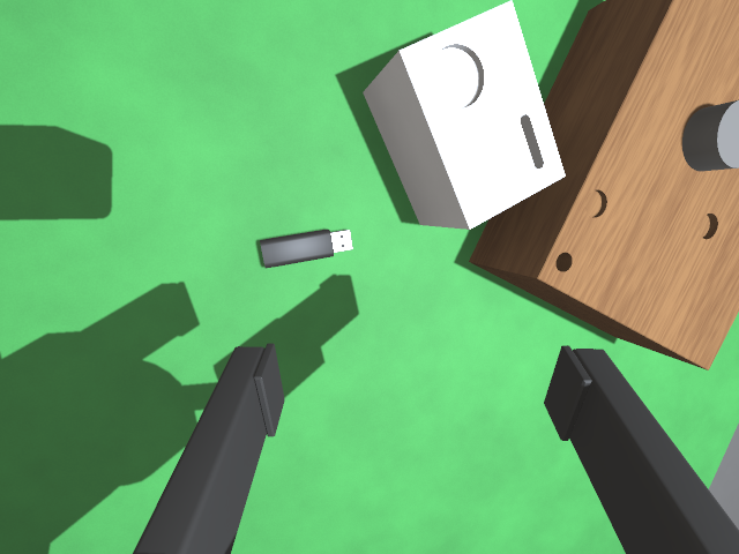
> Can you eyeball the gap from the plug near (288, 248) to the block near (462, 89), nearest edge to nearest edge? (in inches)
1.7 inches
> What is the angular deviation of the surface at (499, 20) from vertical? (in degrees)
90 degrees
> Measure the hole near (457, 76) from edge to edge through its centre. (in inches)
1.1 inches
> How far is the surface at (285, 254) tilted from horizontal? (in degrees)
1 degree
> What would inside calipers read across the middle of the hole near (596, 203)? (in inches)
0.6 inches
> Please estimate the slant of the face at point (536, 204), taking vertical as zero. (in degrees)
0 degrees
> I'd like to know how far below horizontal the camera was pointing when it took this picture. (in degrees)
71 degrees
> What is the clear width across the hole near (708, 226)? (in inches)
0.6 inches
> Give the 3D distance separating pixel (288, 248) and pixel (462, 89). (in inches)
4.7 inches
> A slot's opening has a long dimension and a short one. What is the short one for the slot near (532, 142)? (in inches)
0.2 inches
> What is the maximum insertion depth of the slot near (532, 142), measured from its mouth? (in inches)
0.3 inches
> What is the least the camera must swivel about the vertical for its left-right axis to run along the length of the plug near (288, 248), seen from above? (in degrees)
8 degrees
